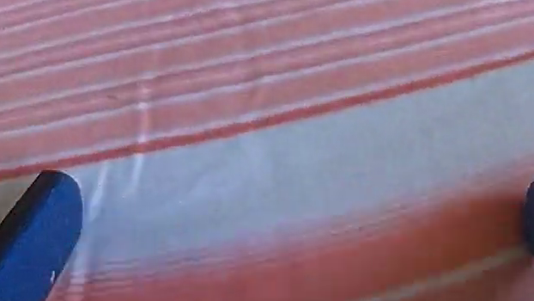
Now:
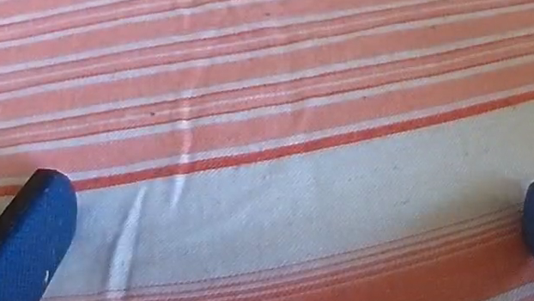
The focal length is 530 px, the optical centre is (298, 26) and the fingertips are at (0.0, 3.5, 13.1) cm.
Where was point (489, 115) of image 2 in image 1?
[447, 87]
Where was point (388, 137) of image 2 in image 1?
[343, 111]
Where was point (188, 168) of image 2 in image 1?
[147, 147]
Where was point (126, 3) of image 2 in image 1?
out of view
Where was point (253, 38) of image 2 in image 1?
[210, 19]
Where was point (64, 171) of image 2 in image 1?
[33, 155]
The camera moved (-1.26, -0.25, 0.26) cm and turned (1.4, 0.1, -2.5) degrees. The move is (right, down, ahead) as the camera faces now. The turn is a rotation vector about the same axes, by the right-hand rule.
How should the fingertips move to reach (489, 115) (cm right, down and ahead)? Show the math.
Match in image 1: (447, 87)
Lens distortion: too large to triangulate
Depth by eye ≈ 13.2 cm
Right of the camera ≈ 5.0 cm
Down from the camera ≈ 2.3 cm
Offset = (right, down, depth) - fingertips = (5.0, 2.3, 13.2) - (0.0, 3.5, 13.1) = (5.0, -1.2, 0.1) cm
If I closed now, would that point be between the fingertips? no
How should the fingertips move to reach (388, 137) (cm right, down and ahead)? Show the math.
Match in image 1: (343, 111)
Lens distortion: small
With the camera's turn undone = (343, 111) rotated by (-1.4, -0.1, 2.5) degrees = (338, 126)
Parallax in x = 338 - 388 = -50 px
Pixels from centre = 338 - 298 = 40 px
Depth = (focal length * move right - pixels from centre * move ahead) / parallax = (530 * (-1.26) - 40 * 0.26) / (-50) = (-667.8 - 10.4) / (-50) = -678.2 / (-50) = 13.6 cm
Right of the camera = (x - centre x) * depth / focal length = (388 - 298) * 13.6 / 530 = 2.3 cm
Down from the camera = (y - centre y) * depth / focal length = (137 - 26) * 13.6 / 530 = 2.8 cm
Offset = (right, down, depth) - fingertips = (2.3, 2.8, 13.6) - (0.0, 3.5, 13.1) = (2.3, -0.7, 0.5) cm
If I closed now, would that point be between the fingertips? maybe
